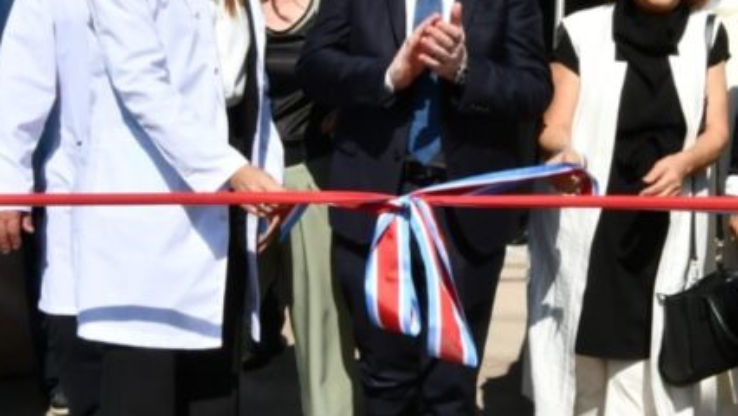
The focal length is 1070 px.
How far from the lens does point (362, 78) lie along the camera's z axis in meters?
2.79

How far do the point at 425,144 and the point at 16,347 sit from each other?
2764 millimetres

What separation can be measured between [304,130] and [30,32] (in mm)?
919

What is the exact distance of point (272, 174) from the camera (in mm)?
3055

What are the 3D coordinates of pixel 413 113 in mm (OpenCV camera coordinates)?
(122, -257, 2890)

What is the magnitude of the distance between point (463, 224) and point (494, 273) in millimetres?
188

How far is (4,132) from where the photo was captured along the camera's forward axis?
3114 mm

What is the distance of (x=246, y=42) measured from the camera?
9.49 feet

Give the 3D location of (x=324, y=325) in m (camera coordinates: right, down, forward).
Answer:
(-0.14, 0.38, 3.66)

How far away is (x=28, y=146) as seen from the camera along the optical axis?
3135mm

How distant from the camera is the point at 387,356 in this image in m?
2.96

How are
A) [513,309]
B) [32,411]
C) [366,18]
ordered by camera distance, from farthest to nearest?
[513,309]
[32,411]
[366,18]

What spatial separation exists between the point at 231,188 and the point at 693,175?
4.85ft

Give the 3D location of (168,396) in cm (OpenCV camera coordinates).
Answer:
(-49, 46, 281)

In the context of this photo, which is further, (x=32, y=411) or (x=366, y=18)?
(x=32, y=411)

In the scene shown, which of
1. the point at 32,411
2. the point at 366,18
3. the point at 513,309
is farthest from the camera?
the point at 513,309

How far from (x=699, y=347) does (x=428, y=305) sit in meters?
0.88

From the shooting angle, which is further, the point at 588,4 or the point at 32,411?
the point at 588,4

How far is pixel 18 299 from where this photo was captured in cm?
490

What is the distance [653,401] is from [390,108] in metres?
1.25

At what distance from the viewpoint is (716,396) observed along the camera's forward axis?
3544 millimetres

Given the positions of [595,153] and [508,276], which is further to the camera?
[508,276]

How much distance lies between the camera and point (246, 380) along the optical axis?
488 centimetres
